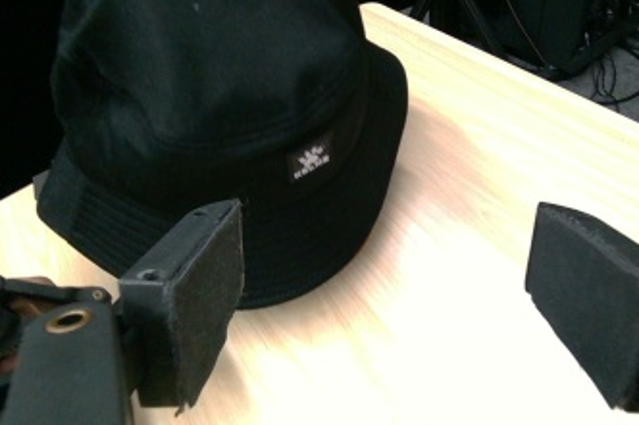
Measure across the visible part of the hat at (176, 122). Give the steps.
Real size ≈ 23.2 cm
Edge pixels: (56, 110), (396, 146)
Size in pixels = sqrt((396 - 56)^2 + (146 - 110)^2) = 342 px
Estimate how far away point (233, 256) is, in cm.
9.1
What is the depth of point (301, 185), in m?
0.261
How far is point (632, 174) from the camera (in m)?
0.355
